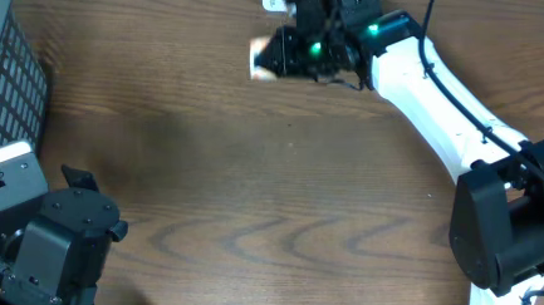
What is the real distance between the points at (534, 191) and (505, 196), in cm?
7.4
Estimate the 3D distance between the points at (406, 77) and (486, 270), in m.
0.199
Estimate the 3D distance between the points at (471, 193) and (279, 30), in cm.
36.8
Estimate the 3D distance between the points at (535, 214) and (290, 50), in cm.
36.6
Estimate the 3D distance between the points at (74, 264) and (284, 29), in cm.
43.0
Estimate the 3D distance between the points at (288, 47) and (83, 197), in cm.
38.2
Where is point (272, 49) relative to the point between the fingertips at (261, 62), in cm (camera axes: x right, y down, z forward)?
1.5, -1.2, -3.7
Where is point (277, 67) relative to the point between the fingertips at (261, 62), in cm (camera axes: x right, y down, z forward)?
2.1, 1.9, -8.5
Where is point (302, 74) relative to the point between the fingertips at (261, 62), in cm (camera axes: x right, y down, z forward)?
5.4, 2.9, -8.5
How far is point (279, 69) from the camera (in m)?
0.750
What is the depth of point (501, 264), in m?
0.504
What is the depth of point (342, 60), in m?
0.656
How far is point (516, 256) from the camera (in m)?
0.506
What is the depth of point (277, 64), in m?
0.764
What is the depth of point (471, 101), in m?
0.540
